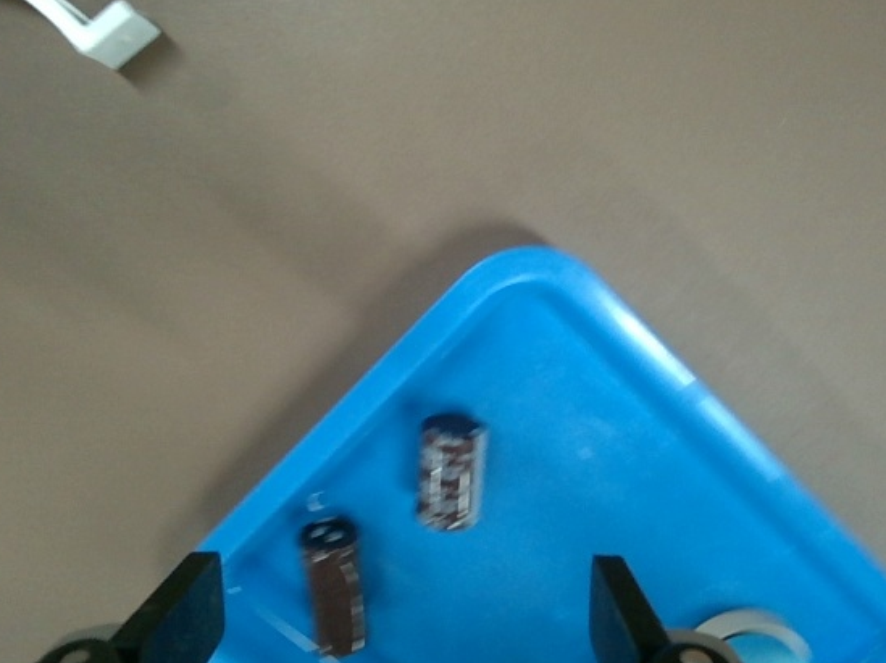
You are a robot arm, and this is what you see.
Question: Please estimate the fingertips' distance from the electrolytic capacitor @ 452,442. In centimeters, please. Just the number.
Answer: 10.7

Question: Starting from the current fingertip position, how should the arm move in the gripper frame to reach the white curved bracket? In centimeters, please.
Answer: left: 11.1, up: 17.5 and forward: 8.2

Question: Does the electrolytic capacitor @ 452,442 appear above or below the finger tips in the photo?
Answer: above

